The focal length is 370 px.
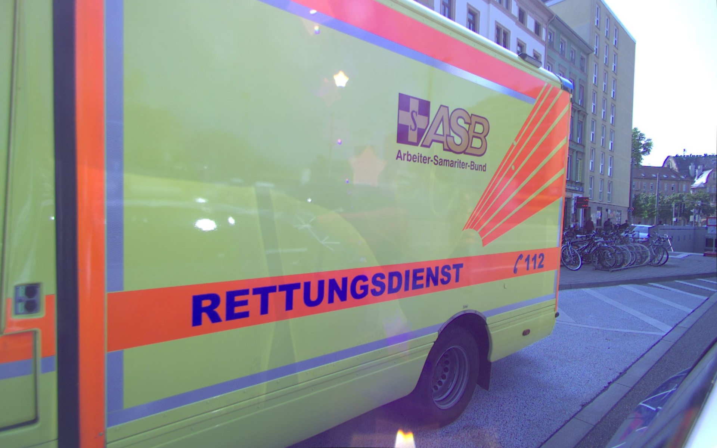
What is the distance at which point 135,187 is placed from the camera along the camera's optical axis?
1.33m

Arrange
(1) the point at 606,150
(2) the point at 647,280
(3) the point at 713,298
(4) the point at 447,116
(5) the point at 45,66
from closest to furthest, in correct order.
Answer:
(5) the point at 45,66 → (4) the point at 447,116 → (3) the point at 713,298 → (2) the point at 647,280 → (1) the point at 606,150

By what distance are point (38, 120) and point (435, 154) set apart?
186 cm

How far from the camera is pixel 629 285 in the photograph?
8.14 metres

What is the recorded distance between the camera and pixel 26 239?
1.20 meters

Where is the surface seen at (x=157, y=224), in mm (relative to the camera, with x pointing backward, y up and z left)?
(-1331, -15, 704)

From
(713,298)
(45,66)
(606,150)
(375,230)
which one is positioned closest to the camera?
(45,66)

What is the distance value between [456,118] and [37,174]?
2048mm

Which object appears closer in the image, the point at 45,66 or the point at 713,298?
the point at 45,66

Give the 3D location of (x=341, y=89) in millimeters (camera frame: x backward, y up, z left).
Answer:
(-1544, 521, 53)

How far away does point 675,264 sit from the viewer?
12.3 meters

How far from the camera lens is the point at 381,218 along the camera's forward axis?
2070 millimetres

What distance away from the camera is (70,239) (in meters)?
1.23

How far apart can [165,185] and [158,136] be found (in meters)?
0.19

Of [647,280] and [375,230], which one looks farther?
[647,280]

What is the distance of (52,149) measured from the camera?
1.21m

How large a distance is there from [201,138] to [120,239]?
0.47 meters

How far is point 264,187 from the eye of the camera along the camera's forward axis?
55.1 inches

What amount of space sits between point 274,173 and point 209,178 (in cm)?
30

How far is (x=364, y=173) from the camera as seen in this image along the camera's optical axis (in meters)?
1.72

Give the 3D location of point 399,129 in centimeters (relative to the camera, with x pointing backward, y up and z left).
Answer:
(-189, 44, -23)

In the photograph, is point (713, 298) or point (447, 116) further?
point (713, 298)

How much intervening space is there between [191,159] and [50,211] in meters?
0.47
